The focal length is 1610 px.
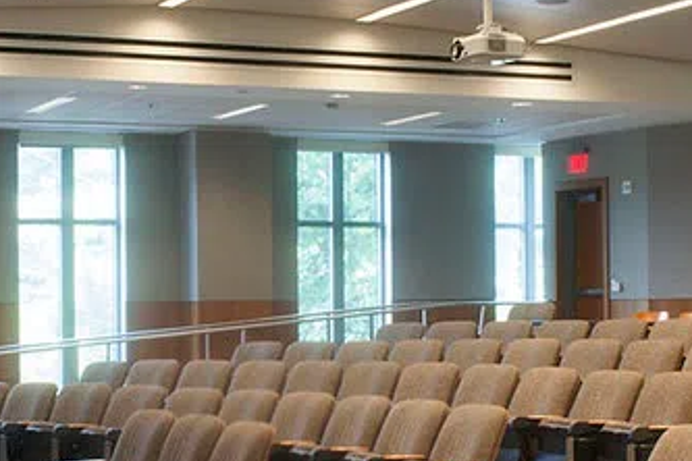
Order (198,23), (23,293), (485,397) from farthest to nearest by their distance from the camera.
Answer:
1. (23,293)
2. (198,23)
3. (485,397)

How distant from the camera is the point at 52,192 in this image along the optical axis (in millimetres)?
18582

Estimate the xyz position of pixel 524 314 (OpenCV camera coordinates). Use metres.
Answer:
(1.86, 0.88, 16.92)

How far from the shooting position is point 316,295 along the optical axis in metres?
19.8

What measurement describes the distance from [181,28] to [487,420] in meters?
6.42

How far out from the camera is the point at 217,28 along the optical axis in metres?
14.0

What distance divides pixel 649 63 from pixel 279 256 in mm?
5121

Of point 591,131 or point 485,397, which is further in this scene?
point 591,131

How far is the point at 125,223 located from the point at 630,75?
19.9 ft

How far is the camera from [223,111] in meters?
16.7

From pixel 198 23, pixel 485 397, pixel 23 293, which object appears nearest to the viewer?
pixel 485 397

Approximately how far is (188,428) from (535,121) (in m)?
10.1

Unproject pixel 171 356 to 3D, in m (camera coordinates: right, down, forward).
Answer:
(-2.04, 1.47, 18.65)

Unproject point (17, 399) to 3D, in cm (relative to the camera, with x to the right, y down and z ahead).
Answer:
(-262, 135, 1268)

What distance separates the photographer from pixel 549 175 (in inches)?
781

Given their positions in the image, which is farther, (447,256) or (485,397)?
(447,256)

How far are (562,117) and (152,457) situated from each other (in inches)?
376

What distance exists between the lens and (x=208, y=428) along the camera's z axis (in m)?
8.49

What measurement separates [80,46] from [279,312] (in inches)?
242

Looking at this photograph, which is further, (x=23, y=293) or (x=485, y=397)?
(x=23, y=293)

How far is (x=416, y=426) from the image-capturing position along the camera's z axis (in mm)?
8964

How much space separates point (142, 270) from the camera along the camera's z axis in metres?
18.7

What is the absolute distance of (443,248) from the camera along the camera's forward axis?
20473 millimetres
